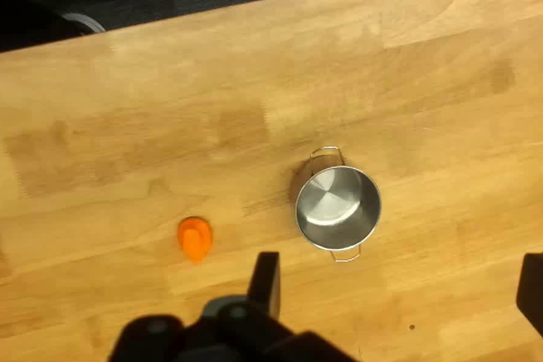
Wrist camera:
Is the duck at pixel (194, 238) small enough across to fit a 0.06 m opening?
Yep.
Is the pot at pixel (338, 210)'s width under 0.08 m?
Nope.
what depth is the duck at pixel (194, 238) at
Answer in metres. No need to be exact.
The distance between the lens and the duck at pixel (194, 238) is 0.49 m.
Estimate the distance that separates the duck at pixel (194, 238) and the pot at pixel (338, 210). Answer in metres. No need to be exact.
The real-world distance between the duck at pixel (194, 238) and the pot at pixel (338, 210) is approximately 0.17 m.
